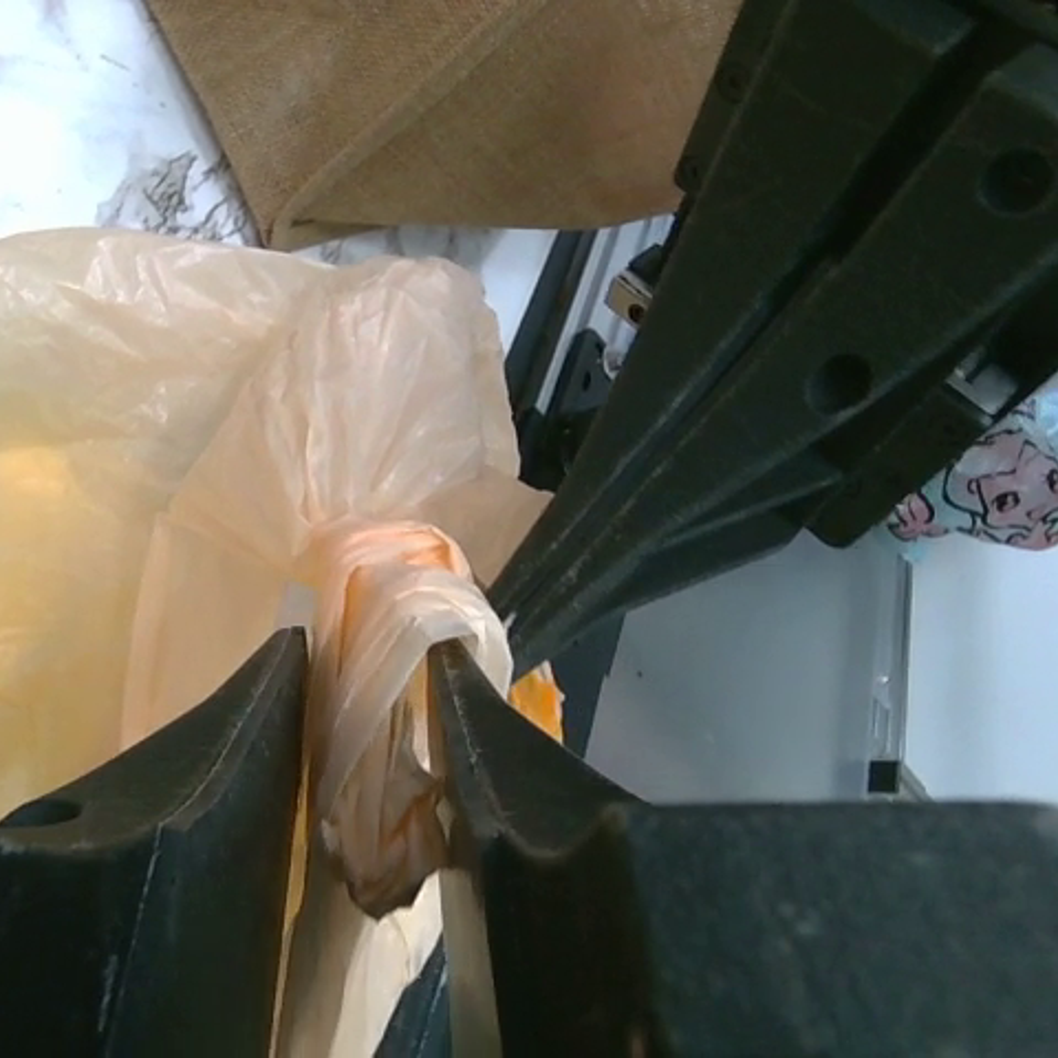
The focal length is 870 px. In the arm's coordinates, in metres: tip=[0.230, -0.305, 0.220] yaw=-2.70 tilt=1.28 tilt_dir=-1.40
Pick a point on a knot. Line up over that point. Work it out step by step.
Knot: pixel (386, 598)
Where the gripper would land: (77, 712)
Gap right in the picture ≈ -0.009 m (measured parallel to the ground, though from here the point appears right of the landing spot)
Gap up in the picture ≈ 0.004 m
Picture right, in the arm's axes = (cos(yaw), sin(yaw)) = (cos(-2.70), sin(-2.70)) = (-0.904, -0.427)
Picture up, in the arm's axes = (-sin(yaw), cos(yaw)) = (0.427, -0.904)
Move = gap right · picture right + gap up · picture up = -0.009 · (-0.904, -0.427) + 0.004 · (0.427, -0.904) = (0.010, 0.000) m
Goal = tip + move = (0.230, -0.305) + (0.010, 0.000) = (0.240, -0.305) m
Length of the move = √(0.010² + 0.000²) = 0.010 m
Lined up before the move (within 0.02 m)? 0.010 < 0.02, so yes
